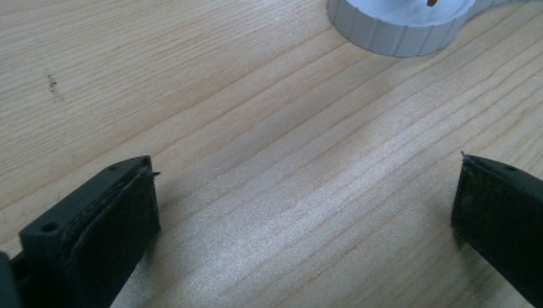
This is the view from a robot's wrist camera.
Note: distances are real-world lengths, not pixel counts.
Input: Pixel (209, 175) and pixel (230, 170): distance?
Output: 7 millimetres
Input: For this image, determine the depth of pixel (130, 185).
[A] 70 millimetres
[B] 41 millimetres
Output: A
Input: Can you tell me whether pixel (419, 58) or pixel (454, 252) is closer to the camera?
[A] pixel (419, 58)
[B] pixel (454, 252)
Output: B
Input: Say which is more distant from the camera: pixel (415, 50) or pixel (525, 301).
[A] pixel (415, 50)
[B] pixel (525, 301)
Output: A
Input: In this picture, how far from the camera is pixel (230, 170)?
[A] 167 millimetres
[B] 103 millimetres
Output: B
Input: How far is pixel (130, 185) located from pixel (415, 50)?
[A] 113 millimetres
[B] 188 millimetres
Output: A
